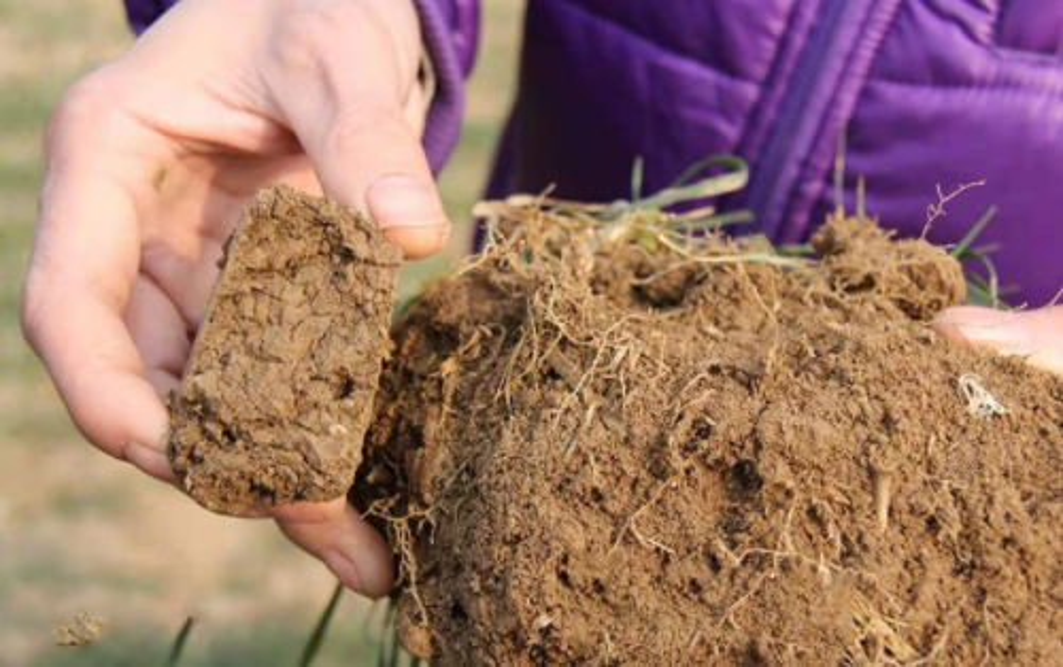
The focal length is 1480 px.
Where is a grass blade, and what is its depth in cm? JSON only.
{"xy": [704, 183], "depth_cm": 34.8}
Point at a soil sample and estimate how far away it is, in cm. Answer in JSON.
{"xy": [288, 357], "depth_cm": 26.4}
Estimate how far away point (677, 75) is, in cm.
39.3
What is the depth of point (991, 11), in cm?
36.1
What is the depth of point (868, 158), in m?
0.384
